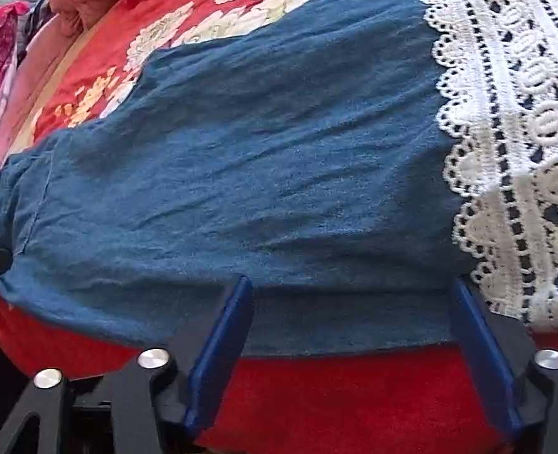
<question>I want to know how far pixel <177, 14> is from the camera. (in cm)</question>
<answer>40.9 centimetres.</answer>
<question>Pixel <404, 366>: more than 15 centimetres from the lens or not? (yes/no)</question>
<answer>No.</answer>
<question>What's the distance to pixel <76, 261> from the camera position (cm)?</question>
<answer>21.5 centimetres.</answer>
<question>For this image, determine the depth of pixel <289, 302>. (in cm)</question>
<answer>13.1 centimetres.</answer>
<question>Tell me the distance from the camera to pixel <528, 26>. (in cm)</question>
<answer>10.7 centimetres.</answer>
<question>Quick one: depth of pixel <323, 96> (cm)?</question>
<answer>16.0 centimetres.</answer>
<question>Kindly provide the distance between pixel <323, 96> and pixel <404, 366>. (in cm)</question>
<answer>11.4 centimetres.</answer>
